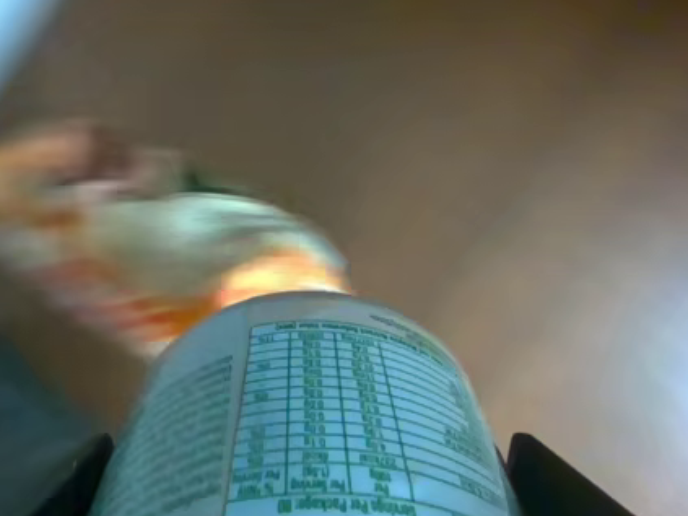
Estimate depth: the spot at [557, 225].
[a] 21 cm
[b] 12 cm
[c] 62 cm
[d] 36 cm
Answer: [d] 36 cm
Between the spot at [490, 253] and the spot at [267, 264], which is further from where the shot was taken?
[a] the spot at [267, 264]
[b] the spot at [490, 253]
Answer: [b] the spot at [490, 253]
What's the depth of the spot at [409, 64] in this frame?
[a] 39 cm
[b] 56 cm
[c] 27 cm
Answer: [a] 39 cm
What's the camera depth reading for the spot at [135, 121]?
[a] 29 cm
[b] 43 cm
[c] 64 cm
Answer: [b] 43 cm
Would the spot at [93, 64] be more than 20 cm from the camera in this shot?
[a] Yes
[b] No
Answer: [a] Yes
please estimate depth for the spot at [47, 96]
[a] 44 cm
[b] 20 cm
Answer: [a] 44 cm
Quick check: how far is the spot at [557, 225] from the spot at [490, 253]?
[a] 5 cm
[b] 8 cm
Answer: [a] 5 cm
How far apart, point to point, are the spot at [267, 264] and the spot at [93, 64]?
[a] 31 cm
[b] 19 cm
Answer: [a] 31 cm
